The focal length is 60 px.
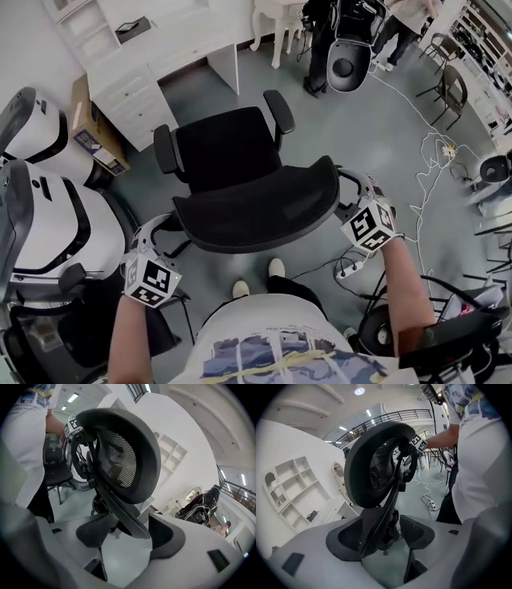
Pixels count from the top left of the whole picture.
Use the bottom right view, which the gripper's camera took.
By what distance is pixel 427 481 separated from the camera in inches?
61.23

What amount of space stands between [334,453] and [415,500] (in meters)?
3.070

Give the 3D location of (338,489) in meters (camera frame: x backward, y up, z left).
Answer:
(-1.614, -0.074, 1.402)

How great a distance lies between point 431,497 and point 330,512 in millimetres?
1921

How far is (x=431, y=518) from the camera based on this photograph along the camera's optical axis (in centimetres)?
77.1

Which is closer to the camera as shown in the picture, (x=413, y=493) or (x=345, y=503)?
(x=345, y=503)

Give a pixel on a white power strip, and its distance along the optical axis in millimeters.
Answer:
[433, 504], 925 millimeters

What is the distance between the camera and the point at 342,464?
2105mm

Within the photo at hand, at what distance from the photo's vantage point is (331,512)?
0.740m

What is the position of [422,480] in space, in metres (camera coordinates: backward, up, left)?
(-1.704, 0.203, -1.231)

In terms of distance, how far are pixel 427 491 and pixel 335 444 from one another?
660.7 cm

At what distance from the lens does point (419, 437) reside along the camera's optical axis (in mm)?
228

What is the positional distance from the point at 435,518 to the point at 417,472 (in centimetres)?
195.4

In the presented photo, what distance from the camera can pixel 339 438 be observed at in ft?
11.081

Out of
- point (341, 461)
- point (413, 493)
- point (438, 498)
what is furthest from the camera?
point (341, 461)

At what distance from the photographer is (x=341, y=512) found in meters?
1.279

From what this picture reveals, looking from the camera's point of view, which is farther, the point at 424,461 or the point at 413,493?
the point at 424,461

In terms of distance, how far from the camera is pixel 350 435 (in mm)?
3422
